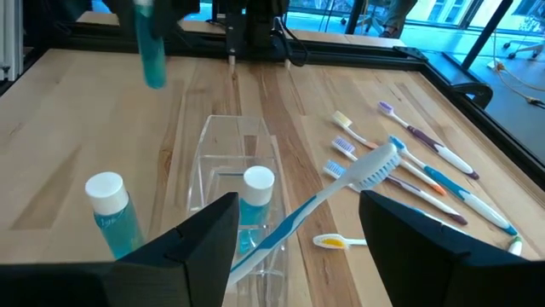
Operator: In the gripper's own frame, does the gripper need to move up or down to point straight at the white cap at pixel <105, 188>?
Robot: down
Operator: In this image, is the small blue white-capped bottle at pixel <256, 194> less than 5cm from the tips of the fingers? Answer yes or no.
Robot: No
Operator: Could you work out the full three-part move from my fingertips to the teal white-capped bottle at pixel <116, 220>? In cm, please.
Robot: left: 12.5, down: 5.6, forward: 6.8
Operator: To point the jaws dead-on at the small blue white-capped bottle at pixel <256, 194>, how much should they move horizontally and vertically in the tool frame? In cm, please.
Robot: left: 2.6, down: 4.1
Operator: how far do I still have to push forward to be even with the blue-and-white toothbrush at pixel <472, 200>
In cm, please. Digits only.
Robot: 19.7
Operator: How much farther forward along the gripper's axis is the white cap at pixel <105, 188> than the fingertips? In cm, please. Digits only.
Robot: 6.5
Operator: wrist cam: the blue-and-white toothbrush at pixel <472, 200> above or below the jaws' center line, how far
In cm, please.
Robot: down: 11.6
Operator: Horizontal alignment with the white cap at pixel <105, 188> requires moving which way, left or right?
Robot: left
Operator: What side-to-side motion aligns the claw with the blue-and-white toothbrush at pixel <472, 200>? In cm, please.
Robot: right: 22.6
